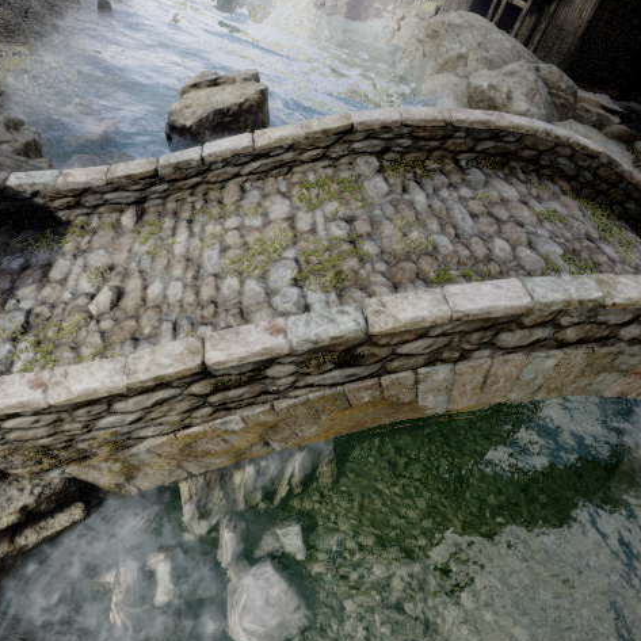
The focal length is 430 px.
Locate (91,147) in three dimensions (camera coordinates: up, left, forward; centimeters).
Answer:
(485, 639, 1241)

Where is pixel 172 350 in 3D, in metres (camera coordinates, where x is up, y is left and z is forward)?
(-0.27, 1.30, 3.91)

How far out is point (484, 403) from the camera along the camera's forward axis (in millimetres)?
4874

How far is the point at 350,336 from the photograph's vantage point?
12.2 ft

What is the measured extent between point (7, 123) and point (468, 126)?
886 cm

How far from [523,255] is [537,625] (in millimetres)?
5600

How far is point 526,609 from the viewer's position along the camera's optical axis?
21.5 ft

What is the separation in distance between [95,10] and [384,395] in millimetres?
23800

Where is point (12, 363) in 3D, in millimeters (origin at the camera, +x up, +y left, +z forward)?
(-485, 3417, 4976)

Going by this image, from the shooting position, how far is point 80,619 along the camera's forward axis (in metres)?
4.88

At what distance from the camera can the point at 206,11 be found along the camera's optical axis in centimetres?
2939

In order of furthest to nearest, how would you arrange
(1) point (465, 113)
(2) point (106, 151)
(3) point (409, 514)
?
(2) point (106, 151) → (3) point (409, 514) → (1) point (465, 113)

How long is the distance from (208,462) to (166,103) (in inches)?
592

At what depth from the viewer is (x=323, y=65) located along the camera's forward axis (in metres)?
26.7

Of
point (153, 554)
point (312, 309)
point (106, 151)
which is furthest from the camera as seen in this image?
point (106, 151)

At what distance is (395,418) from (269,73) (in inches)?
918

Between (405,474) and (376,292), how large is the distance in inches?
170

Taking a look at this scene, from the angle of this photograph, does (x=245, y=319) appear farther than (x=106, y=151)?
No

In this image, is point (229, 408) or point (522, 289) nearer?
point (522, 289)

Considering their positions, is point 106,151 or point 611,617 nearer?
point 611,617

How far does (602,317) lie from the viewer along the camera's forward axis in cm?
404

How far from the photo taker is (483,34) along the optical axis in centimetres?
2916

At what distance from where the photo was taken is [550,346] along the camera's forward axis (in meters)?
4.30
